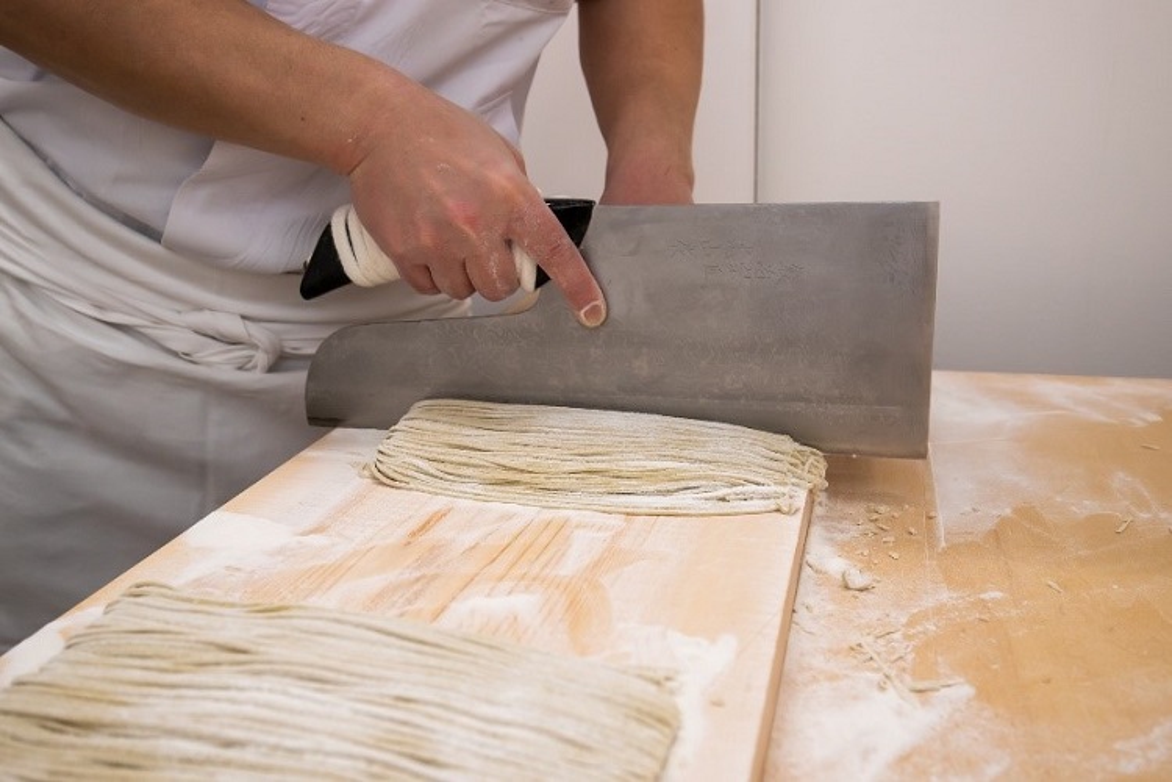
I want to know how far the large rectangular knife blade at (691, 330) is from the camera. The picture puts the large rectangular knife blade at (691, 330) at a depth of 32.1in.
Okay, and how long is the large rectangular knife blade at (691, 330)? The longest measurement of the large rectangular knife blade at (691, 330) is around 12.5in.
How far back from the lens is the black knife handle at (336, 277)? The distance between the lens and the black knife handle at (336, 277) is 33.4in.
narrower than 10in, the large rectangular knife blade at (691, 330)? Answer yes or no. yes
